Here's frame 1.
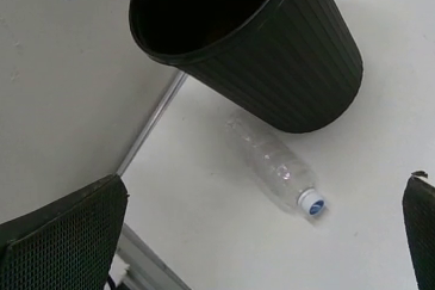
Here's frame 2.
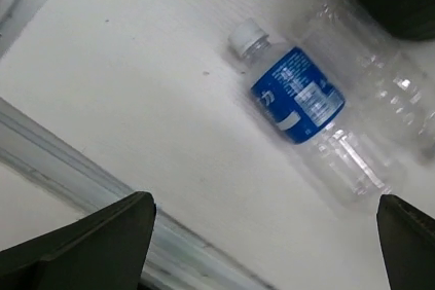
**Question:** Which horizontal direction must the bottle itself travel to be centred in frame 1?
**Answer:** Left

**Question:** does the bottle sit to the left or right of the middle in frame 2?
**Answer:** Right

